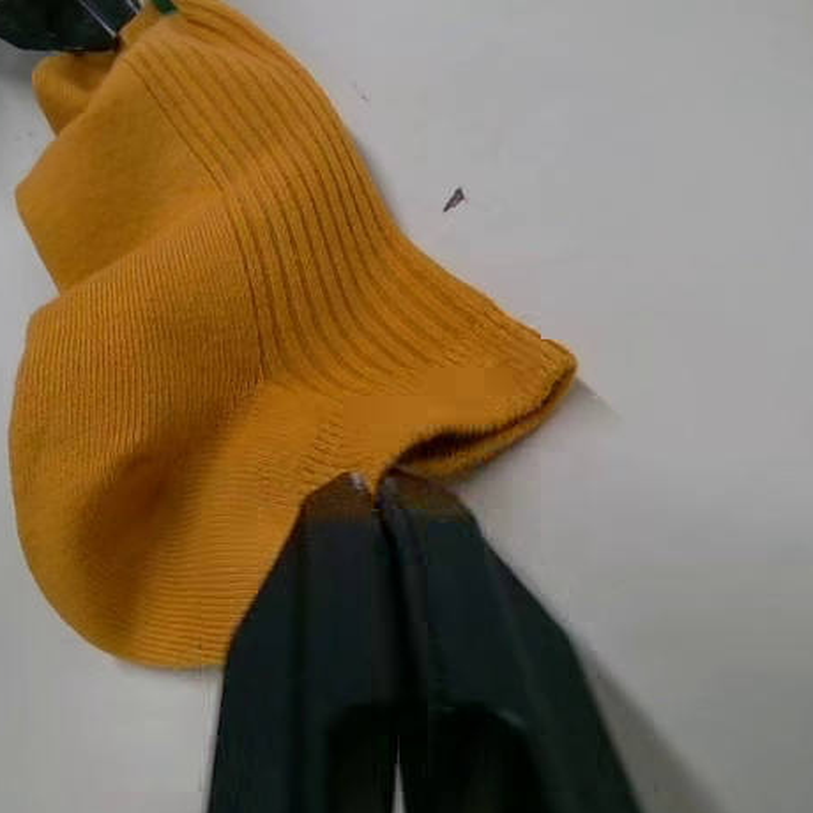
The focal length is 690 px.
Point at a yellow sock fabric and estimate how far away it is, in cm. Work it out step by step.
Position in the image: (246, 343)
Endpoints: (16, 500), (366, 172)
Apparent span = √((366 − 16)² + (500 − 172)²) = 480 px
Actual span ≈ 8.8 cm
Distance = focal length × actual span / apparent span = 690 × 8.8 / 480 = 12.7 cm
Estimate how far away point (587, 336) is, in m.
0.116
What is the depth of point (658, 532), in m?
0.099
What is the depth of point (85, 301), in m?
0.123
